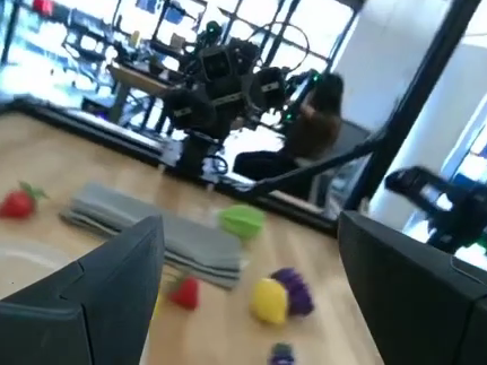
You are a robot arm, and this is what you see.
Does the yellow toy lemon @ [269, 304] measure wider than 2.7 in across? no
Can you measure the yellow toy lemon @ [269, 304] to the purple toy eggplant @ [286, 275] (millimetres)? 59
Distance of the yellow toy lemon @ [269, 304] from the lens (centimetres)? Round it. 41
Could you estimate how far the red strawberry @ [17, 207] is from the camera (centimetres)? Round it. 40
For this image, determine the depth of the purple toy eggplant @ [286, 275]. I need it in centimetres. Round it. 46
